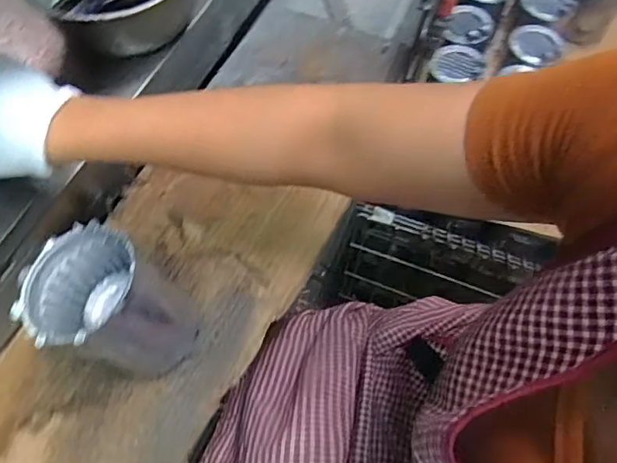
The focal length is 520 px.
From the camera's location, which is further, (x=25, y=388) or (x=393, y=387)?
(x=393, y=387)

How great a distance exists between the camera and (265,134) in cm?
38.1

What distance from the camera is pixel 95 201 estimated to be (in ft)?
1.817

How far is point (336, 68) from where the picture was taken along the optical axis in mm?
635

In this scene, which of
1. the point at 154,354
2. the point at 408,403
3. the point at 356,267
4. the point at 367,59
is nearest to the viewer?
the point at 154,354

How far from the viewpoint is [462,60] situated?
2.620 ft

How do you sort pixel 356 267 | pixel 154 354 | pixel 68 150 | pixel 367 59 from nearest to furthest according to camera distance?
pixel 68 150 < pixel 154 354 < pixel 367 59 < pixel 356 267

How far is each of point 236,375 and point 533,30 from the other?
2.340 feet

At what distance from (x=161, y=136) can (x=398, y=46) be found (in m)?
0.355

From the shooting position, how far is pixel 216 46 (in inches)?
26.04

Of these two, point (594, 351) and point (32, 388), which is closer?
point (594, 351)

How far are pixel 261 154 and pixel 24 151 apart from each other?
180mm

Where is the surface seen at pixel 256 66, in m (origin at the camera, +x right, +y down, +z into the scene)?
(-0.064, -0.202, 0.629)

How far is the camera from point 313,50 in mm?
644

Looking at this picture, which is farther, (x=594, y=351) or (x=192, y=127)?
(x=192, y=127)

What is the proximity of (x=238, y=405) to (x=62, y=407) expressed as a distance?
204 mm

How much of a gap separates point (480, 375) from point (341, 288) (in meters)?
0.789

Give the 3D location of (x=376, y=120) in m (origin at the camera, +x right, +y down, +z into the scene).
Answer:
(0.047, -0.077, 0.357)

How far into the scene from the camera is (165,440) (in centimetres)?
43.6

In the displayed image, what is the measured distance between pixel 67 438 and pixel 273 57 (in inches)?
18.45

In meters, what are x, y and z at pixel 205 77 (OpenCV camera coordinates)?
(-0.137, -0.205, 0.684)

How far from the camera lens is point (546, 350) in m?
0.289

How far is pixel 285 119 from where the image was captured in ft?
1.225
